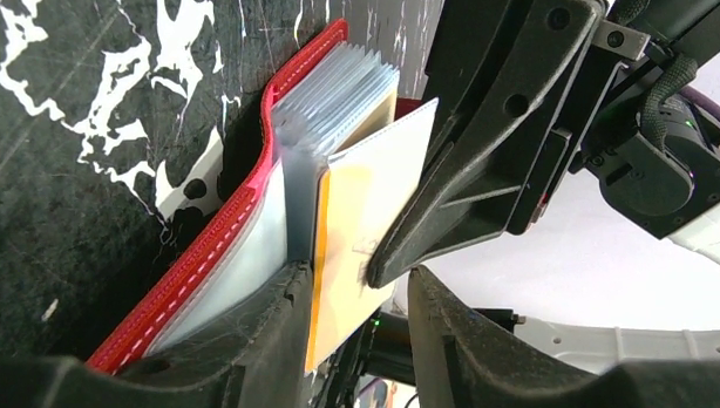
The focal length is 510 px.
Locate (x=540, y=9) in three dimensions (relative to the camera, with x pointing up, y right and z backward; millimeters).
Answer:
(69, 64, -179)

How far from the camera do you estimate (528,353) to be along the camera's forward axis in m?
0.082

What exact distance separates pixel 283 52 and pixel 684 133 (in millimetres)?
215

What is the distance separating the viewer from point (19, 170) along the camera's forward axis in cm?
6.7

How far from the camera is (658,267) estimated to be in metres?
0.672

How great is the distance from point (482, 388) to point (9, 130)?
67 millimetres

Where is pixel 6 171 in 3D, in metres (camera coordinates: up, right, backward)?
(0.004, -0.046, -0.065)

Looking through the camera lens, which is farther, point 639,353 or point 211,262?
point 639,353

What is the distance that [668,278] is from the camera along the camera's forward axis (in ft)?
2.219

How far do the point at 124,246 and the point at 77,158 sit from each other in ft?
0.074

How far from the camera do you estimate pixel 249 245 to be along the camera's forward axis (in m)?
0.117

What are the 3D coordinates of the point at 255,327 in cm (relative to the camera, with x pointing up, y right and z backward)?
(-2.3, -1.9, -9.3)

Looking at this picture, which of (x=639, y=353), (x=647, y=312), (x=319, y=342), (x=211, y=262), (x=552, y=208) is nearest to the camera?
(x=211, y=262)

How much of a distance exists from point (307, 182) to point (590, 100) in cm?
13.2

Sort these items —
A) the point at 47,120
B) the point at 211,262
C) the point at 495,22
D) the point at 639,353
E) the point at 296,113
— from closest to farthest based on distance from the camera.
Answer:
the point at 47,120 < the point at 211,262 < the point at 296,113 < the point at 495,22 < the point at 639,353

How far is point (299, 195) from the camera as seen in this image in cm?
13.7

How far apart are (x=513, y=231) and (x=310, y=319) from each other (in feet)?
0.363

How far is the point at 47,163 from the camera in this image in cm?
7.2

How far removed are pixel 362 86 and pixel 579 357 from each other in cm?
37.3

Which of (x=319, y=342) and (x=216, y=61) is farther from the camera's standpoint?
(x=319, y=342)

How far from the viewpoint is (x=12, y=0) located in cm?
6.1

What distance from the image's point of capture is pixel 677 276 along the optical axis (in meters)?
0.669

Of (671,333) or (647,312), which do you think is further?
(647,312)
